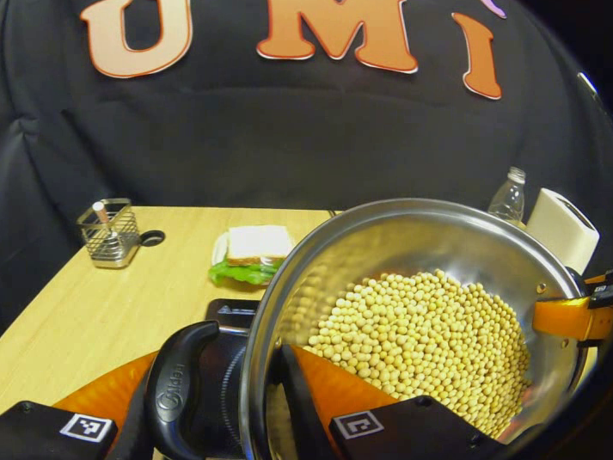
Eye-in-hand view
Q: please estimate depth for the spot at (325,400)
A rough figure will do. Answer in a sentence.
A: It's about 85 millimeters away.
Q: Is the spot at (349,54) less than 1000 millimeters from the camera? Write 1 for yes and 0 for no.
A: 1
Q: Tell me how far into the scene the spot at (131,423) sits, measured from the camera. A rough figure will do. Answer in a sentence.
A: The camera is 56 millimeters from the spot at (131,423).
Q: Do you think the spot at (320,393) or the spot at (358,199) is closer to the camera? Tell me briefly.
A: The spot at (320,393), by the look of it.
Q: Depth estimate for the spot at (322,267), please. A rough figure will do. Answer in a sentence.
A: That's 172 millimeters.
